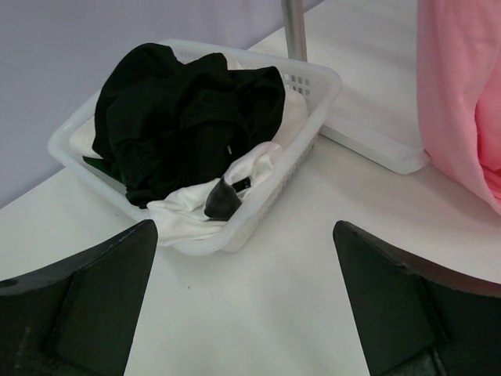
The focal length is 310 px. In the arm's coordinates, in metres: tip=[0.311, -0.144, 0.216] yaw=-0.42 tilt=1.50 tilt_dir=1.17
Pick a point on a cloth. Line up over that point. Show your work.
Cloth: pixel (458, 31)
Where the gripper would land: (305, 325)
Gap right in the picture ≈ 0.150 m
Gap up in the picture ≈ 0.147 m
Picture right, in the arm's axes = (cos(yaw), sin(yaw)) = (cos(-0.42), sin(-0.42)) = (0.913, -0.408)
Picture up, in the arm's axes = (-sin(yaw), cos(yaw)) = (0.408, 0.913)
Move = gap right × picture right + gap up × picture up = 0.150 × (0.913, -0.408) + 0.147 × (0.408, 0.913) = (0.197, 0.073) m
Goal = tip + move = (0.311, -0.144) + (0.197, 0.073) = (0.508, -0.071) m
Distance to move = √(0.197² + 0.073²) = 0.210 m
Lined up before the move (within 0.02 m)? 0.210 ≥ 0.02, so no
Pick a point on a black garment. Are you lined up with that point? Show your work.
Black garment: pixel (174, 121)
Where the gripper would land: (305, 325)
Gap right in the picture ≈ -0.092 m
Gap up in the picture ≈ 0.162 m
Picture right, in the arm's axes = (cos(yaw), sin(yaw)) = (cos(-0.42), sin(-0.42)) = (0.913, -0.408)
Picture up, in the arm's axes = (-sin(yaw), cos(yaw)) = (0.408, 0.913)
Move = gap right × picture right + gap up × picture up = -0.092 × (0.913, -0.408) + 0.162 × (0.408, 0.913) = (-0.018, 0.185) m
Goal = tip + move = (0.311, -0.144) + (-0.018, 0.185) = (0.293, 0.041) m
Distance to move = √((-0.018)² + 0.185²) = 0.186 m
Lined up (within 0.02 m)? 0.186 ≥ 0.02, so no
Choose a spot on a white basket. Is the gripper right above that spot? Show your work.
White basket: pixel (318, 84)
Where the gripper would land: (305, 325)
Gap right in the picture ≈ 0.055 m
Gap up in the picture ≈ 0.242 m
Picture right, in the arm's axes = (cos(yaw), sin(yaw)) = (cos(-0.42), sin(-0.42)) = (0.913, -0.408)
Picture up, in the arm's axes = (-sin(yaw), cos(yaw)) = (0.408, 0.913)
Move = gap right × picture right + gap up × picture up = 0.055 × (0.913, -0.408) + 0.242 × (0.408, 0.913) = (0.149, 0.199) m
Goal = tip + move = (0.311, -0.144) + (0.149, 0.199) = (0.460, 0.055) m
Distance to move = √(0.149² + 0.199²) = 0.249 m
Lined up (within 0.02 m)? 0.249 ≥ 0.02, so no
